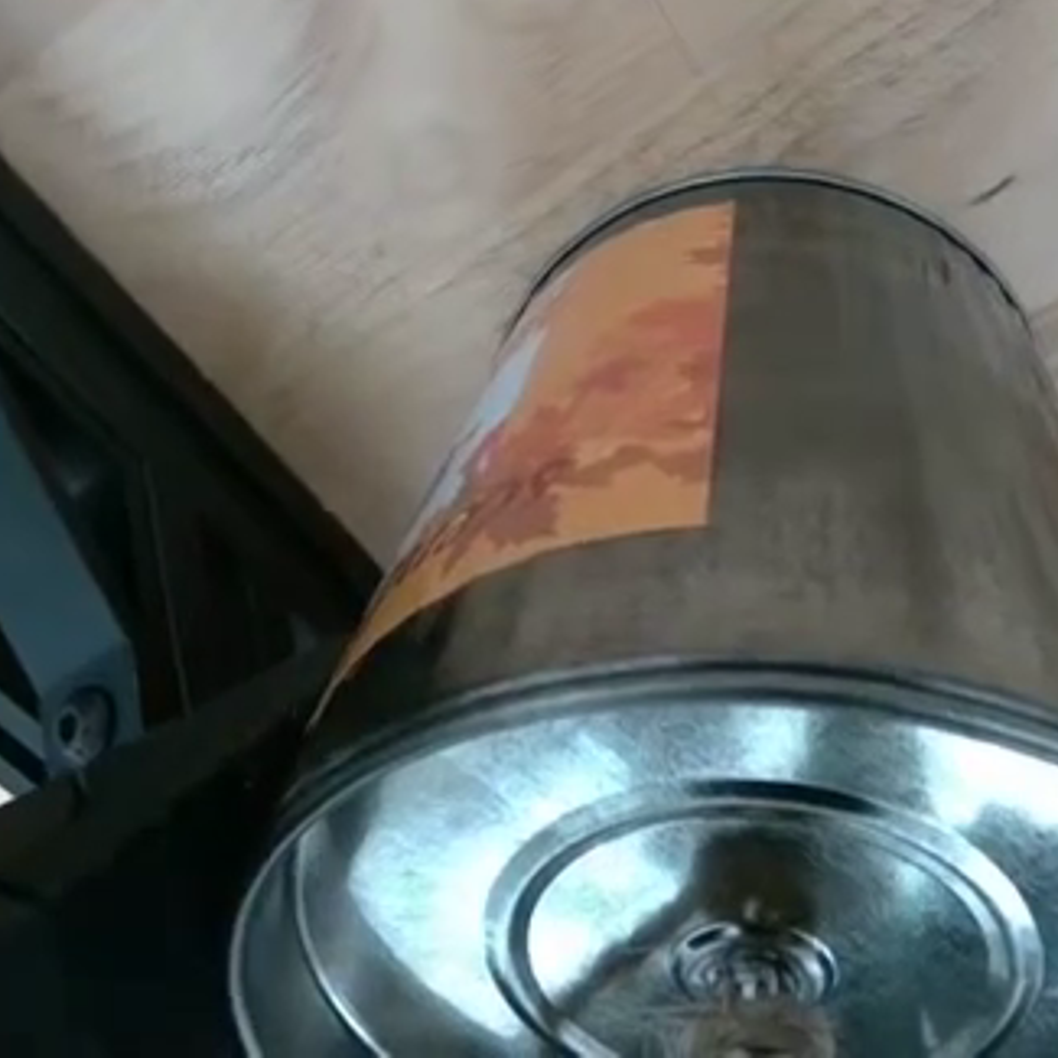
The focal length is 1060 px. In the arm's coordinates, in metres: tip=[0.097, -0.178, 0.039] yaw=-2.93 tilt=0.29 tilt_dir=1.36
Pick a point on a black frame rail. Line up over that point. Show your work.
Black frame rail: at (53, 548)
Where the gripper would land: (740, 667)
Offset right in the image ≈ -0.080 m
Offset up in the image ≈ 0.003 m
Image right, in the arm's axes = (cos(yaw), sin(yaw)) = (cos(-2.93), sin(-2.93)) = (-0.978, -0.210)
Image up, in the arm's axes = (-sin(yaw), cos(yaw)) = (0.210, -0.978)
Move = offset right · image right + offset up · image up = -0.080 · (-0.978, -0.210) + 0.003 · (0.210, -0.978) = (0.079, 0.014) m
New position = tip + move = (0.097, -0.178) + (0.079, 0.014) = (0.176, -0.164) m
Length of the move = √(0.079² + 0.014²) = 0.080 m
Lined up already (within 0.02 m)? 0.080 ≥ 0.02, so no
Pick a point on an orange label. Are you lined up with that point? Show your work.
Orange label: at (581, 460)
Where the gripper would land: (740, 667)
Offset right in the image ≈ -0.013 m
Offset up in the image ≈ 0.033 m
Image right, in the arm's axes = (cos(yaw), sin(yaw)) = (cos(-2.93), sin(-2.93)) = (-0.978, -0.210)
Image up, in the arm's axes = (-sin(yaw), cos(yaw)) = (0.210, -0.978)
Move = offset right · image right + offset up · image up = -0.013 · (-0.978, -0.210) + 0.033 · (0.210, -0.978) = (0.020, -0.030) m
New position = tip + move = (0.097, -0.178) + (0.020, -0.030) = (0.117, -0.208) m
Length of the move = √(0.020² + (-0.030)²) = 0.036 m
Lined up (within 0.02 m)? 0.036 ≥ 0.02, so no
